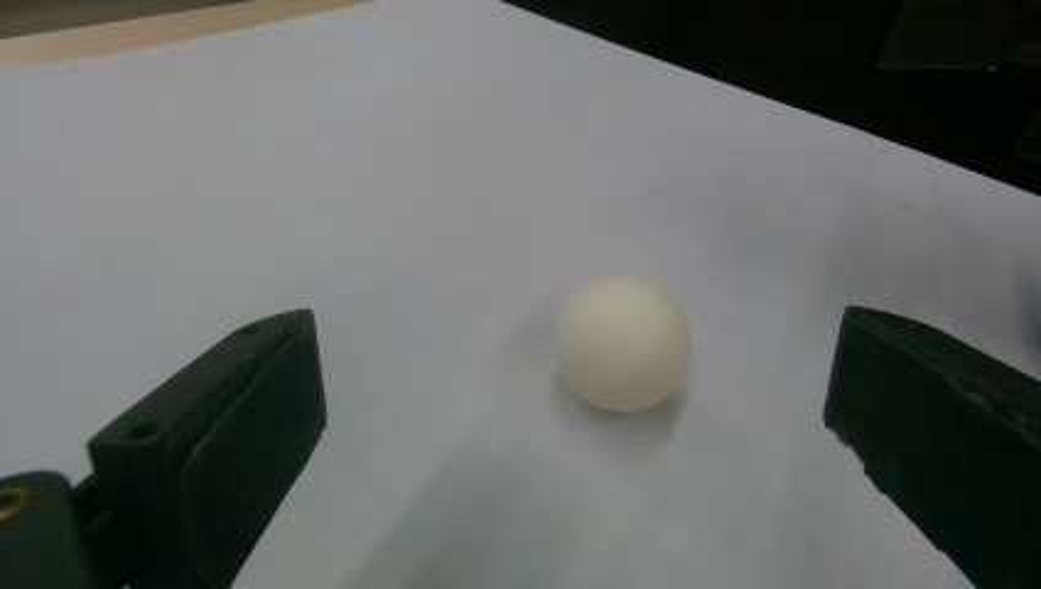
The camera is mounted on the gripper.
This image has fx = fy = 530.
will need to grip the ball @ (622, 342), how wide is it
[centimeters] 3.9
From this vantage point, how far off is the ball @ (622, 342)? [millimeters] 142
